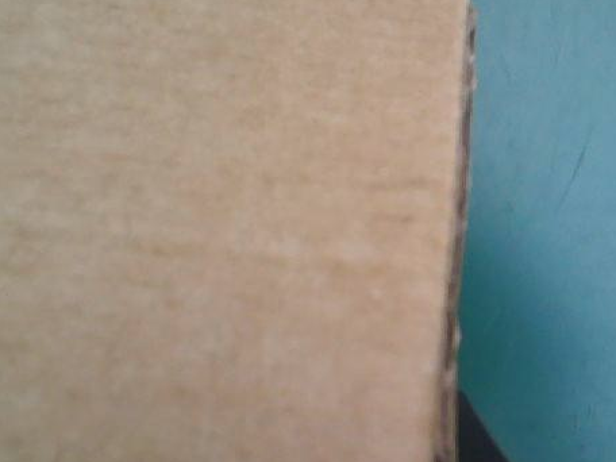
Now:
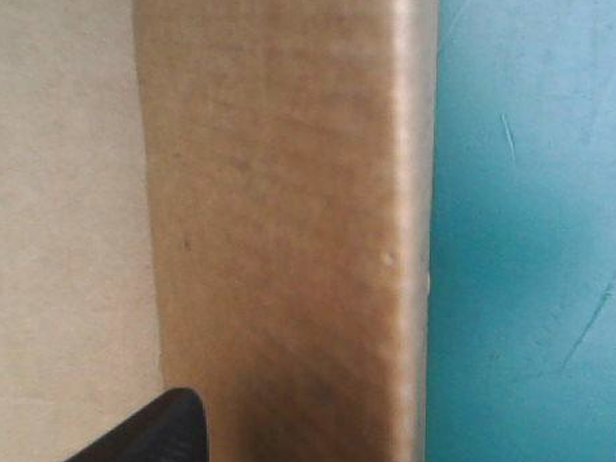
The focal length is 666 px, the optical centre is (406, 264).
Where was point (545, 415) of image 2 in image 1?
[549, 225]
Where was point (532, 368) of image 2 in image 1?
[537, 191]
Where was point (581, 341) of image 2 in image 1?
[568, 169]
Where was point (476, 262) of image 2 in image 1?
[494, 124]
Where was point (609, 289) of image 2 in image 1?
[583, 132]
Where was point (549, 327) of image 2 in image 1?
[545, 162]
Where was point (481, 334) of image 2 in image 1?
[501, 171]
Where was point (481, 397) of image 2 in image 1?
[505, 216]
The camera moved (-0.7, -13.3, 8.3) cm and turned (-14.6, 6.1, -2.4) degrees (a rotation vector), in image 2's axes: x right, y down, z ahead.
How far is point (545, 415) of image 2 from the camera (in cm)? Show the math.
Match in image 1: (549, 225)
Lens distortion: small
Without the rotation = (549, 225) rotated by (14.6, -6.1, 2.4) degrees = (486, 55)
Shift in y = 55 − 415 = -360 px
Pixels from centre = 55 − 264 = -209 px
Depth = (focal length × move down − pixels from centre × move ahead) ÷ shift = (666 × (-13.3) − (-209) × 8.3) ÷ (-360) = (-8857.8 − (-1734.7)) ÷ (-360) = -7123.1 ÷ (-360) = 19.8 cm
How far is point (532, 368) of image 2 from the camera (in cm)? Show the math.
Match in image 1: (537, 191)
Lens distortion: small
Without the rotation = (537, 191) rotated by (14.6, -6.1, 2.4) degrees = (477, 17)
Shift in y = 17 − 368 = -351 px
Pixels from centre = 17 − 264 = -247 px
Depth = (focal length × move down − pixels from centre × move ahead) ÷ shift = (666 × (-13.3) − (-247) × 8.3) ÷ (-351) = (-8857.8 − (-2050.1)) ÷ (-351) = -6807.7 ÷ (-351) = 19.4 cm
